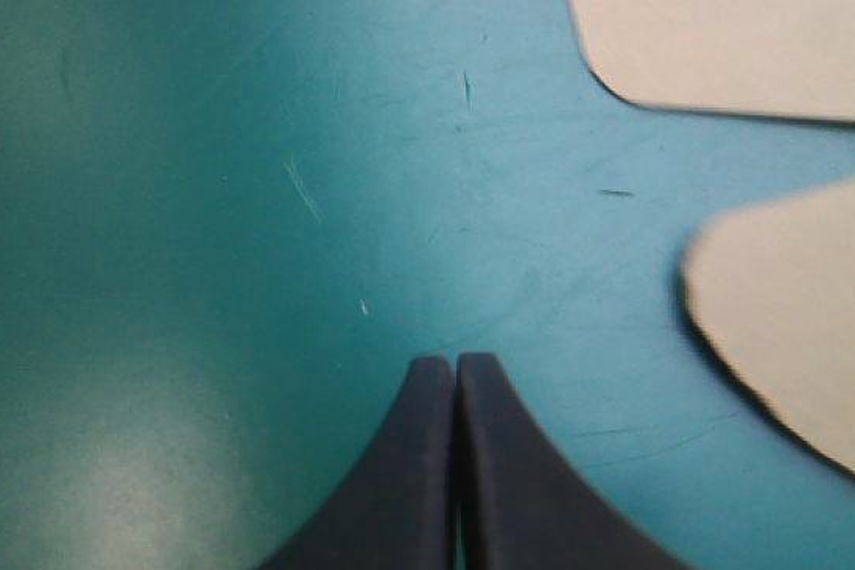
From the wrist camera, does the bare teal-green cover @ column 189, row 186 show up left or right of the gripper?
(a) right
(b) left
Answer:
(b) left
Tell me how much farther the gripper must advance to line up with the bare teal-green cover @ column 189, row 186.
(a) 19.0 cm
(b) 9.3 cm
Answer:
(b) 9.3 cm
